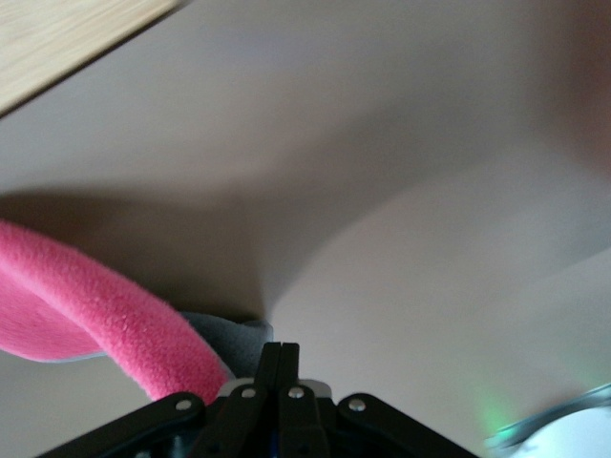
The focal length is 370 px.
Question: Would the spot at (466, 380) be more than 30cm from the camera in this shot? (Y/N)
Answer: Y

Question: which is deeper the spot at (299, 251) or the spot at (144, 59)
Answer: spot at (299, 251)

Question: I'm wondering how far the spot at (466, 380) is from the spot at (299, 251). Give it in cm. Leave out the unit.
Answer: 29

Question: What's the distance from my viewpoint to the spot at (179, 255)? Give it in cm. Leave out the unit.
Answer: 27

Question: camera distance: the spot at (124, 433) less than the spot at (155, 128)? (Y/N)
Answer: Y

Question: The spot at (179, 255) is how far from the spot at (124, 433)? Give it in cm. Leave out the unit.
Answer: 18

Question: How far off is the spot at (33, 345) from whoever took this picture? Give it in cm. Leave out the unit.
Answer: 27

